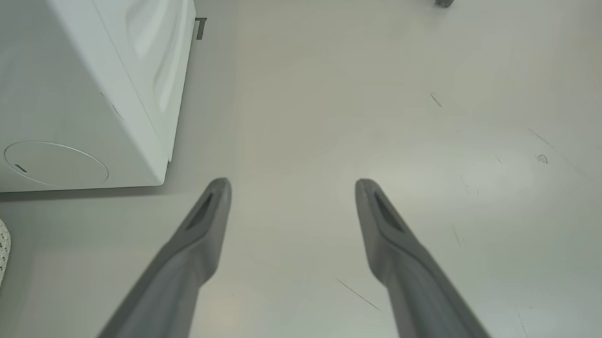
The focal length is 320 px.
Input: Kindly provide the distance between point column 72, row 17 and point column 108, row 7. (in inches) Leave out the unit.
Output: 2.3
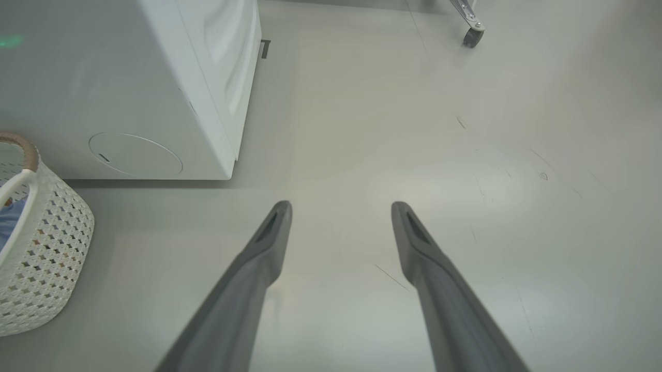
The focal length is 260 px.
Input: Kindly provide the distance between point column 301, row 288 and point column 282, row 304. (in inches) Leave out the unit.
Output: 1.3
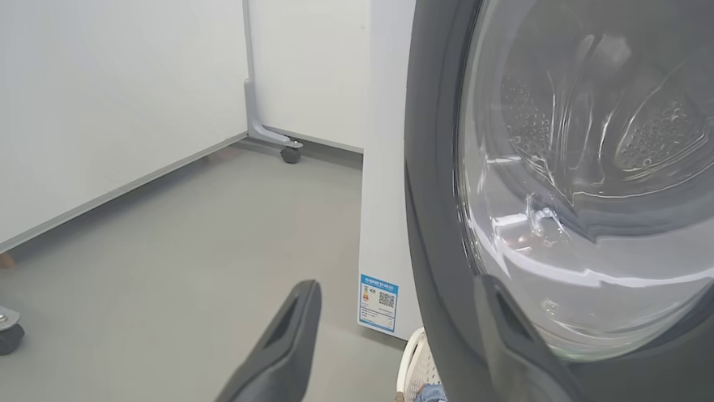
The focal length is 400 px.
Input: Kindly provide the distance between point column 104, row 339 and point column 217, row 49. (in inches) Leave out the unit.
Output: 28.7
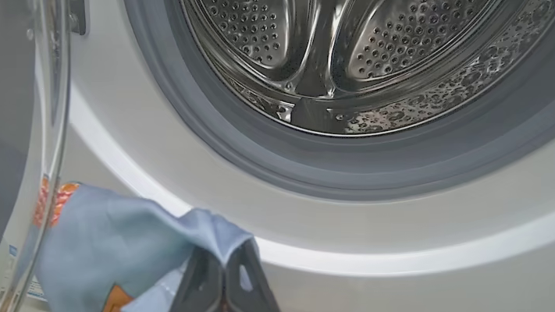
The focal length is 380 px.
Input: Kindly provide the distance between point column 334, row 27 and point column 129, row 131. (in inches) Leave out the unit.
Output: 13.4
